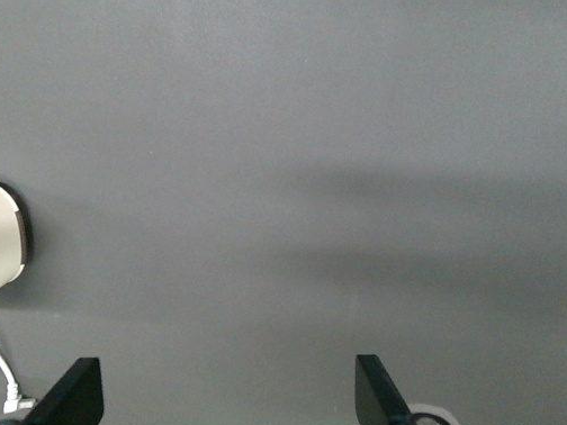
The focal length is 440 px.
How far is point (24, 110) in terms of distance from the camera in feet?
1.53

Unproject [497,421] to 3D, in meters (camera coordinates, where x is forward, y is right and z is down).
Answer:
(0.573, 0.277, 0.271)

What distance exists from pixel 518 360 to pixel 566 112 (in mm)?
295

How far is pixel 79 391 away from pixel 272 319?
1.382ft

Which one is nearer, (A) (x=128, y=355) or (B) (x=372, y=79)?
(B) (x=372, y=79)

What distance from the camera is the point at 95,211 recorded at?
0.50 meters

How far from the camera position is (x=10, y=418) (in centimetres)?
60.6

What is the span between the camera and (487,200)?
48.3 centimetres

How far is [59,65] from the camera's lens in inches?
17.79

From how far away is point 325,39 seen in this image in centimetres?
43.7

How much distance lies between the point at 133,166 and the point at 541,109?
0.43m

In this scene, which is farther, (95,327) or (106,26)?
(95,327)

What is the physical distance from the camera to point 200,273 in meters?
0.52

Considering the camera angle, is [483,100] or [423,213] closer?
[483,100]

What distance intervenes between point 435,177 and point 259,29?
0.24 meters

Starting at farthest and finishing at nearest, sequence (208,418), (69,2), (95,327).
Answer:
(208,418) > (95,327) > (69,2)

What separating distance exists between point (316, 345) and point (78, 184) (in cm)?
34.9

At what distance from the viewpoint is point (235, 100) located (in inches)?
18.03

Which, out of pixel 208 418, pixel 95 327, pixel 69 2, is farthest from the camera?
pixel 208 418

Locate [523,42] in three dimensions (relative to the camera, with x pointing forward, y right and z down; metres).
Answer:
(0.432, 0.230, -0.164)

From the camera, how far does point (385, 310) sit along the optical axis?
529mm

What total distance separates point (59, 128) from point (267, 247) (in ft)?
0.89

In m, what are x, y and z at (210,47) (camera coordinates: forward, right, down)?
(0.443, -0.074, -0.168)
